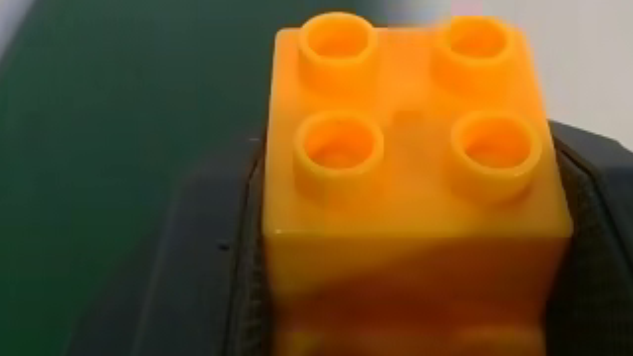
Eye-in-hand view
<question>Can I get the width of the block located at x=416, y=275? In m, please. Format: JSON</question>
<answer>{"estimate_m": 0.029}</answer>
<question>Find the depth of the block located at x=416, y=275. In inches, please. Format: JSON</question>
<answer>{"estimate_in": 3.0}</answer>
